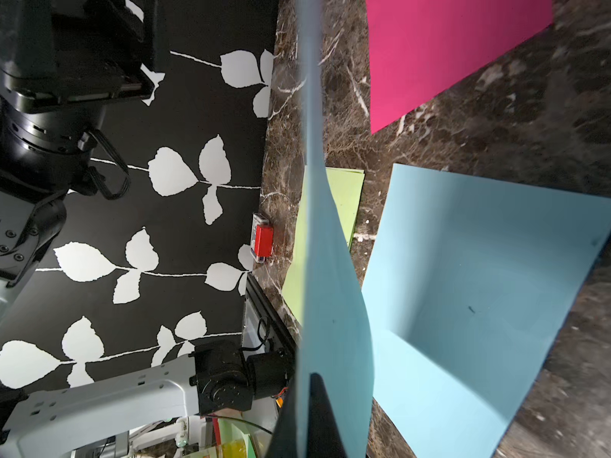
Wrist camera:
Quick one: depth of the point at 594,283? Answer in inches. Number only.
5.0
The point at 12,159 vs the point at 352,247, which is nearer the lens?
point at 12,159
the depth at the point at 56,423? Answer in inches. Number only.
10.8
